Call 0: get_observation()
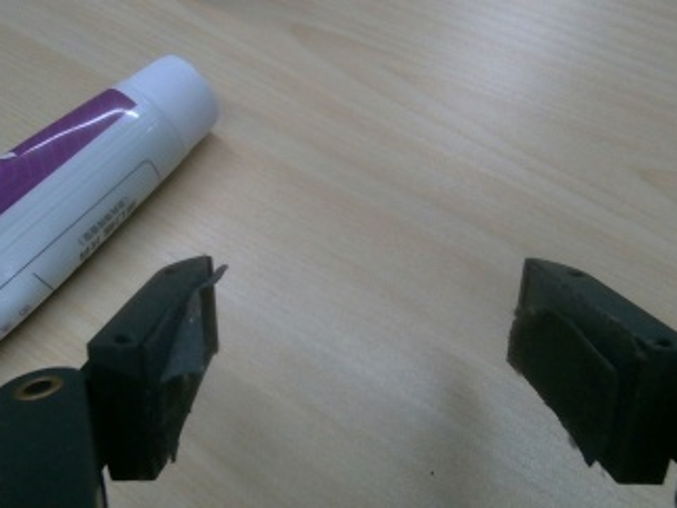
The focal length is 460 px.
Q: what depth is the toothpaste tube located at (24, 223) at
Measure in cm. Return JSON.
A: {"estimate_cm": 11.7}
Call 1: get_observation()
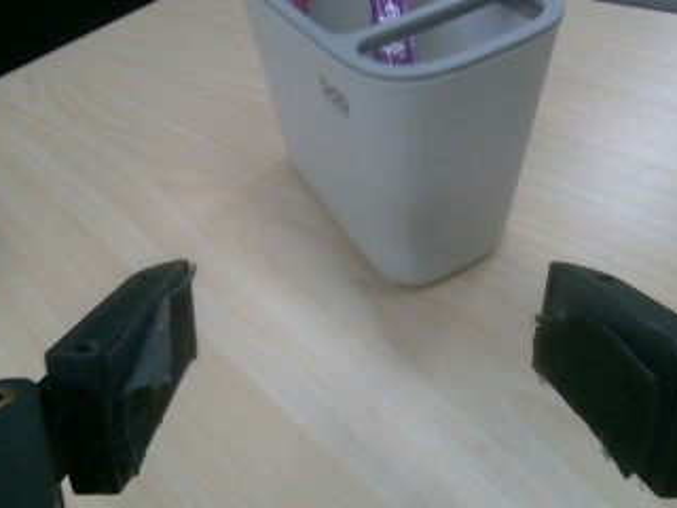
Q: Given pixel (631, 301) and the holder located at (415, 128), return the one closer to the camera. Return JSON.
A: {"estimate": "pixel (631, 301)"}
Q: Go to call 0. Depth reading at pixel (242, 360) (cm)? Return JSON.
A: {"estimate_cm": 12.8}
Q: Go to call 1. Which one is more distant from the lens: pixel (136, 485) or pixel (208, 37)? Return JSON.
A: {"estimate": "pixel (208, 37)"}
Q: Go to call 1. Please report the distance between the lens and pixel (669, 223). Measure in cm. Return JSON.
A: {"estimate_cm": 23.5}
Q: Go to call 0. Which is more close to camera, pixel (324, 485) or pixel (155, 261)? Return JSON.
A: {"estimate": "pixel (324, 485)"}
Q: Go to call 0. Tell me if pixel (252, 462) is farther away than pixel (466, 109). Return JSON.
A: {"estimate": false}
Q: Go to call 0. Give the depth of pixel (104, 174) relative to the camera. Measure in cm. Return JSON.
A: {"estimate_cm": 12.6}
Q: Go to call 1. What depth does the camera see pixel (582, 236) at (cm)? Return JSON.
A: {"estimate_cm": 23.5}
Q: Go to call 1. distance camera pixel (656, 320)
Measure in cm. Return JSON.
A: {"estimate_cm": 7.2}
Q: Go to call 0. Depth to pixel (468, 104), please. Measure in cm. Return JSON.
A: {"estimate_cm": 18.0}
